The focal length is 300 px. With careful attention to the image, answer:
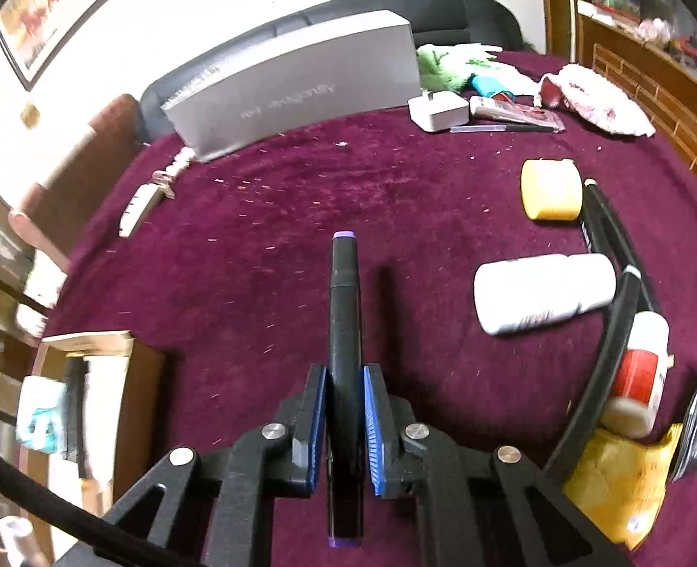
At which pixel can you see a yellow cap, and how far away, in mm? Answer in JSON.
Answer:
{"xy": [550, 188], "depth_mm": 148}

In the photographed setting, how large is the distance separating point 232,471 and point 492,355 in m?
0.131

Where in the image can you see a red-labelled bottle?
(638, 374)

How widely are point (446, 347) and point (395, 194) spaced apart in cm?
12.3

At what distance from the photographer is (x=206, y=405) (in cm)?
16.5

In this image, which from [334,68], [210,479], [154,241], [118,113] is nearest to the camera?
[210,479]

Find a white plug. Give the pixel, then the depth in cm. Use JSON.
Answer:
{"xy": [438, 110], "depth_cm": 23.3}

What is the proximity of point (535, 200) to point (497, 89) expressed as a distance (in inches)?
7.44

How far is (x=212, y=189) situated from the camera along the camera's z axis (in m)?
0.299

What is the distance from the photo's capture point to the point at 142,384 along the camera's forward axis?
16.3cm

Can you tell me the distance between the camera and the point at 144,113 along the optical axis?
108.0 centimetres

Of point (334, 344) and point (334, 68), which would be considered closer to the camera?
point (334, 344)

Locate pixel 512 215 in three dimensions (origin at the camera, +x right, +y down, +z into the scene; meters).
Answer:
(0.113, -0.048, 0.182)

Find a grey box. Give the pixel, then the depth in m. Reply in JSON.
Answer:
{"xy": [299, 81], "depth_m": 0.259}

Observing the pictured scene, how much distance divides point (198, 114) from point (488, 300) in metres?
0.347

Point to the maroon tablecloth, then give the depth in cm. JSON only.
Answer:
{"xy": [358, 183], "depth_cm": 23.6}

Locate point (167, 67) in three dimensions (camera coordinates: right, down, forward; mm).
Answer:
(-955, -1180, 1081)

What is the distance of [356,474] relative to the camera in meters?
0.094

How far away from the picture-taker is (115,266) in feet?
0.951

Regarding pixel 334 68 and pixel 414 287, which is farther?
pixel 334 68

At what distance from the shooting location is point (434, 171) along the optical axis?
0.223 meters

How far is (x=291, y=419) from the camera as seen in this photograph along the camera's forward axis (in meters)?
0.087
